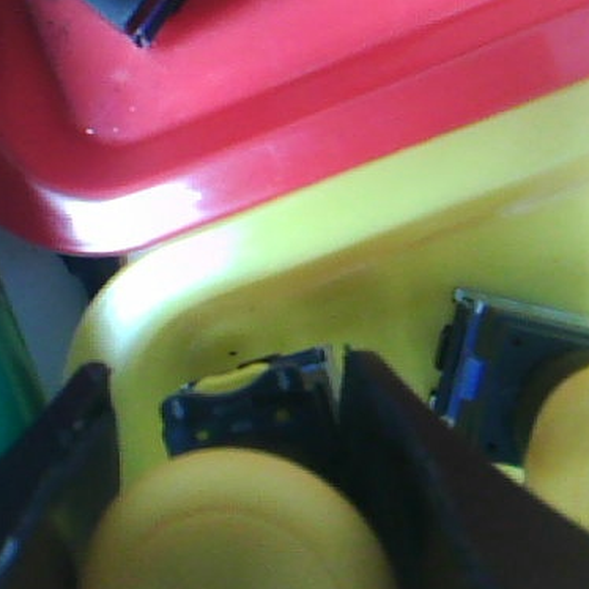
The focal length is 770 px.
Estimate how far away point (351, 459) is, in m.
0.107
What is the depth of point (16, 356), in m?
0.133
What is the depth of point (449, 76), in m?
0.160
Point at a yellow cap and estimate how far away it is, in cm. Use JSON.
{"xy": [224, 525], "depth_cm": 8.5}
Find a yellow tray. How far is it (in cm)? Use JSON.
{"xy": [581, 202], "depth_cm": 18.6}
